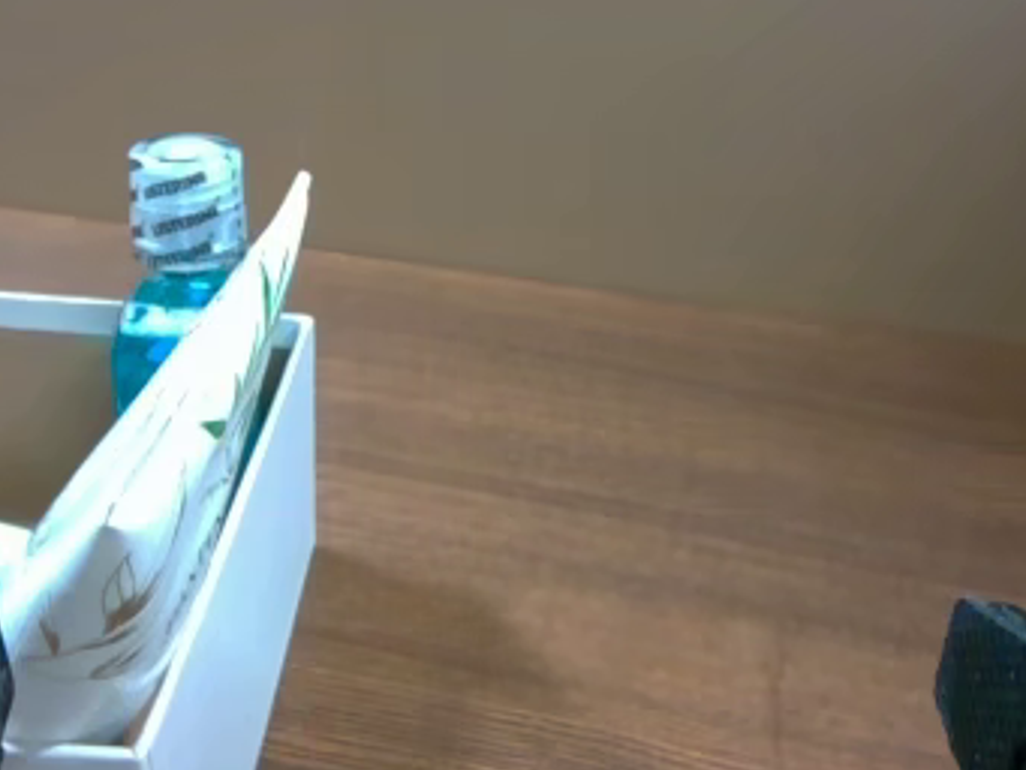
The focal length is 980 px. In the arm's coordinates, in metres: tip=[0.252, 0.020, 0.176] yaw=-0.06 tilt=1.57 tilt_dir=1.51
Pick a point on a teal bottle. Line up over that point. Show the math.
Teal bottle: at (185, 166)
Where the gripper would land: below the picture
Gap right in the picture: about -0.086 m
Gap up in the picture: about 0.183 m
Picture right, in the arm's axes = (cos(yaw), sin(yaw)) = (cos(-0.06), sin(-0.06)) = (0.998, -0.060)
Picture up, in the arm's axes = (-sin(yaw), cos(yaw)) = (0.060, 0.998)
Move = gap right * picture right + gap up * picture up = -0.086 * (0.998, -0.060) + 0.183 * (0.060, 0.998) = (-0.075, 0.188) m
New position = tip + move = (0.252, 0.020) + (-0.075, 0.188) = (0.177, 0.208) m
Distance to move = sqrt((-0.075)^2 + 0.188^2) = 0.202 m
Already lined up (within 0.02 m)? 0.202 >= 0.02, so no
